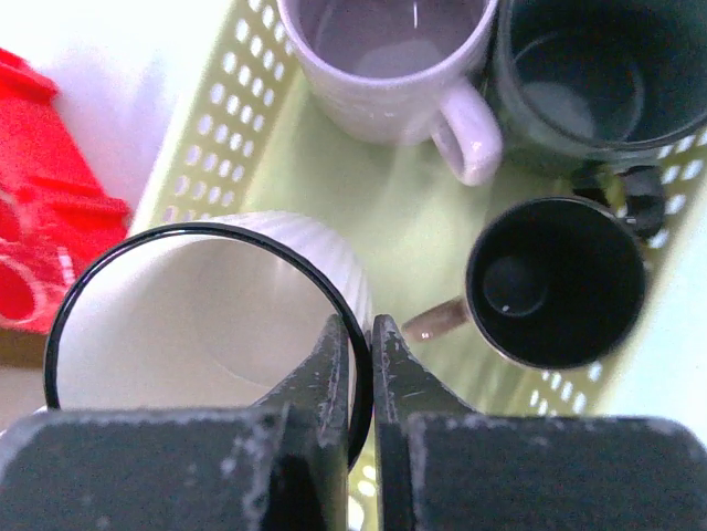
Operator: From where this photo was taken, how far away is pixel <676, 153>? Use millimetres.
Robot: 190 mm.
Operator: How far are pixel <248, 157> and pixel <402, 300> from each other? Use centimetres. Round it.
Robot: They're about 12 cm apart.
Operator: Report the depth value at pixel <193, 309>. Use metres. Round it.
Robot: 0.17 m from the camera.
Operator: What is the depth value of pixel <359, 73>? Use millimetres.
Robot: 271 mm.
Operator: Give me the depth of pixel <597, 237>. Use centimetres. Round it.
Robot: About 19 cm.
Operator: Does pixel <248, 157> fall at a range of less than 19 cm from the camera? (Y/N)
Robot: N
